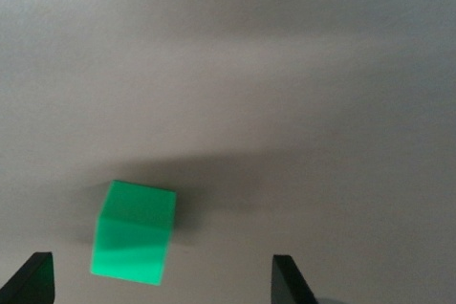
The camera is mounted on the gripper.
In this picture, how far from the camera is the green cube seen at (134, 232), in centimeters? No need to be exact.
17 centimeters.
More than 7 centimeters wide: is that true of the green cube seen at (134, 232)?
No.
